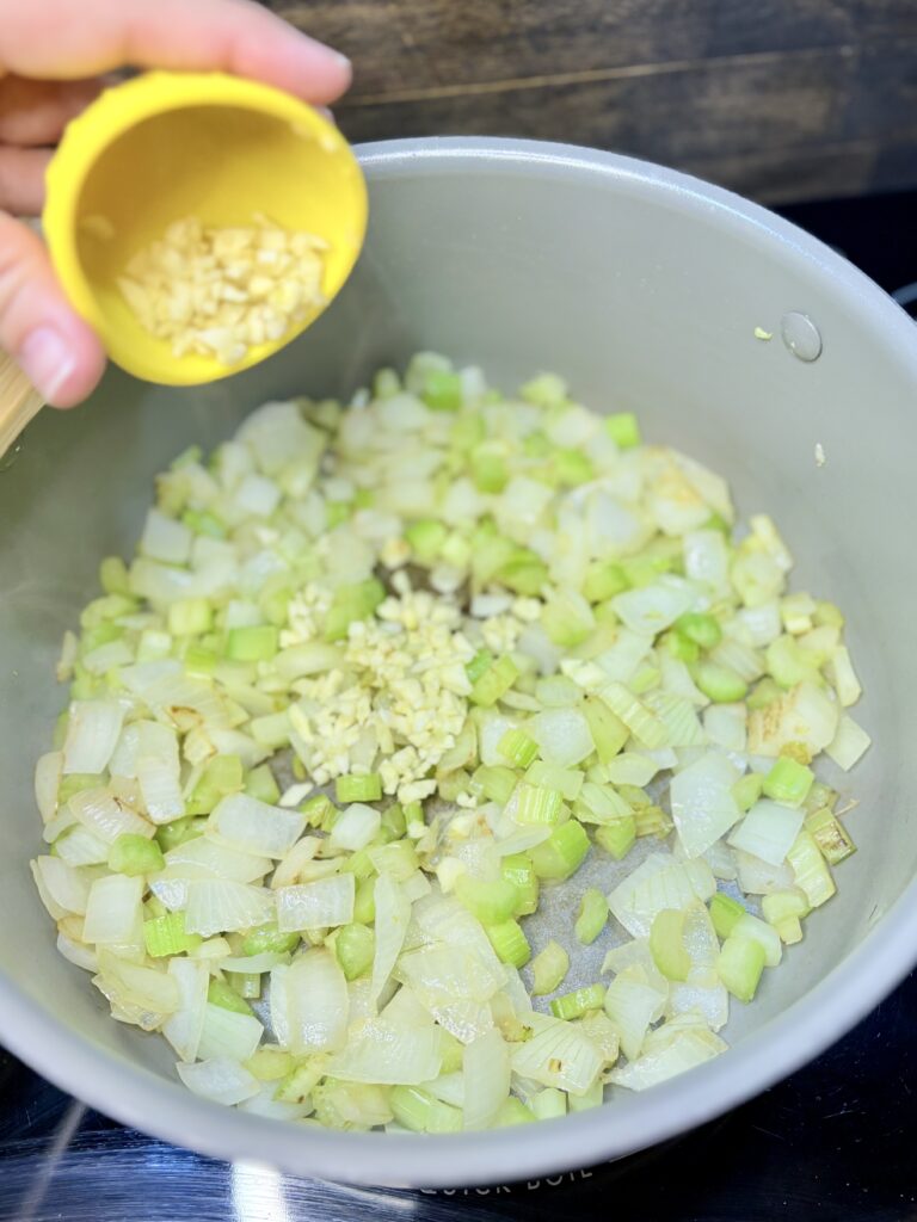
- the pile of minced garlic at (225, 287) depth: 0.328 meters
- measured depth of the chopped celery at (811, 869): 0.360 meters
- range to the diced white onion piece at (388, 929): 0.352 meters
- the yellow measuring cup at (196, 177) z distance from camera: 0.326 meters
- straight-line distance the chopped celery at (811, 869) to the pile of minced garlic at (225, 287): 0.164 meters
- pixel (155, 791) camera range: 0.370 meters
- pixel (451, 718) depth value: 0.383 meters
